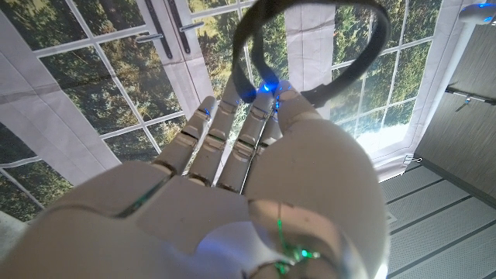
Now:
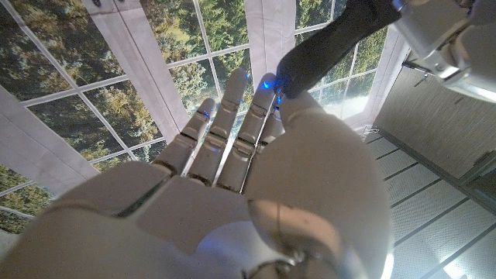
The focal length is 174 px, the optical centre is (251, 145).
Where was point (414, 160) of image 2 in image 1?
[465, 192]
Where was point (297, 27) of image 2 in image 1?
[334, 63]
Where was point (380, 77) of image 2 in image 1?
[421, 105]
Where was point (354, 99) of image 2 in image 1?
[393, 127]
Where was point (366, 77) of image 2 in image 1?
[405, 105]
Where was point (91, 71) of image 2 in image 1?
[155, 109]
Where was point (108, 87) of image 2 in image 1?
[166, 122]
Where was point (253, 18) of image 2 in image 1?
[294, 58]
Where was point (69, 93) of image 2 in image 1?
[136, 127]
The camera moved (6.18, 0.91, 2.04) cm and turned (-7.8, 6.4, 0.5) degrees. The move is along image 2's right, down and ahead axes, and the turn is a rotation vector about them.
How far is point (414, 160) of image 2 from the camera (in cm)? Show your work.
In image 1: (465, 192)
Lens distortion: small
Corrected for the turn = (465, 192) rotated by (7.8, -6.4, -0.5) degrees = (418, 162)
Disparity in x = 418 - 414 = 4 px, too small to triangulate
Depth by eye ≈ 167.1 cm
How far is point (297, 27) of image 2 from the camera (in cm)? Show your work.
In image 1: (334, 63)
Lens distortion: small, but non-square pixels can throw off triangulation
Depth by eye ≈ 50.8 cm
